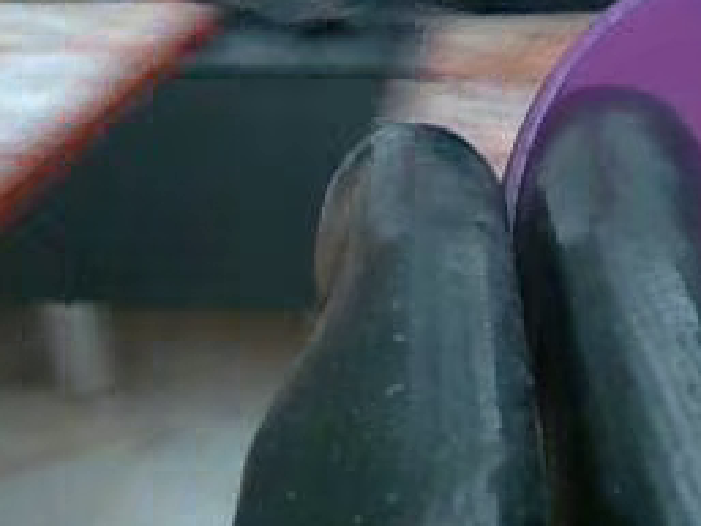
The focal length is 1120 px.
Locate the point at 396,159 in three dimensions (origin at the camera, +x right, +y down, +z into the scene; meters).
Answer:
(0.004, -0.009, 0.093)

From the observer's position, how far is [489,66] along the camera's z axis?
752 mm

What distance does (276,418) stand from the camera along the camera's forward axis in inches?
2.76

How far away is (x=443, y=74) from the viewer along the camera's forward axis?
751 mm

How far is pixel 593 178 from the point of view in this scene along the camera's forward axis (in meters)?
0.087

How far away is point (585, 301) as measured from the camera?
0.243 feet

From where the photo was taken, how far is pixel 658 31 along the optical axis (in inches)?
4.50

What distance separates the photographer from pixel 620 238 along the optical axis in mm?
78

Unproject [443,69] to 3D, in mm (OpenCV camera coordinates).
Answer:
(63, -134, 758)

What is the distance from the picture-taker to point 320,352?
0.072 metres

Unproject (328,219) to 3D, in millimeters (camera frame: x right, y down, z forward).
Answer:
(-2, -4, 98)

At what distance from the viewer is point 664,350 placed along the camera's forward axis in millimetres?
67
